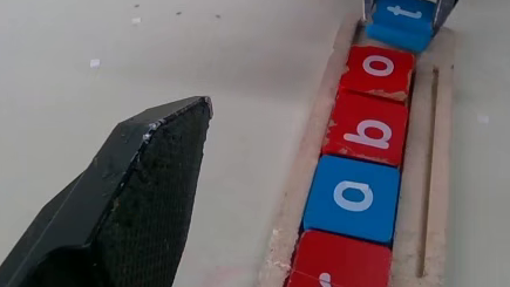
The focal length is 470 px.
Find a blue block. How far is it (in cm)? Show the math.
Pixel: (352, 202)
Edges: (310, 190), (395, 207)
Size in pixels = √((395 − 310)² + (207 − 190)²) = 87 px
True size ≈ 3.1 cm
Depth = focal length × true size / size in pixels = 470 × 3.1 / 87 = 16.7 cm
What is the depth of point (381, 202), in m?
0.17
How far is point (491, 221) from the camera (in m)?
0.17
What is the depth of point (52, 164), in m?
0.18
